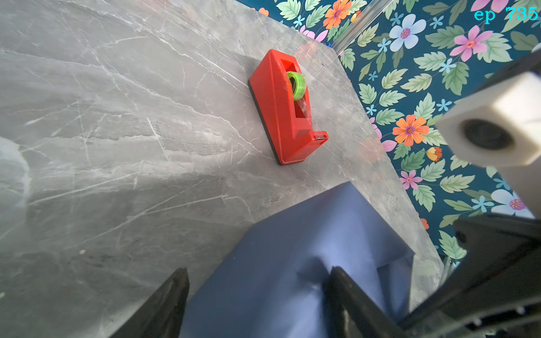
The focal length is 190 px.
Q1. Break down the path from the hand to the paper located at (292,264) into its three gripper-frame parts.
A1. Right by 18mm, up by 5mm, forward by 4mm.

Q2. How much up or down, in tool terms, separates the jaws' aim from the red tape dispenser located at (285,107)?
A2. Up by 41mm.

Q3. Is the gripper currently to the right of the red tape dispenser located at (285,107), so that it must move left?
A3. No.

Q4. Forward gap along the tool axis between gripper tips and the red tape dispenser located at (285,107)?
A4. 222mm.

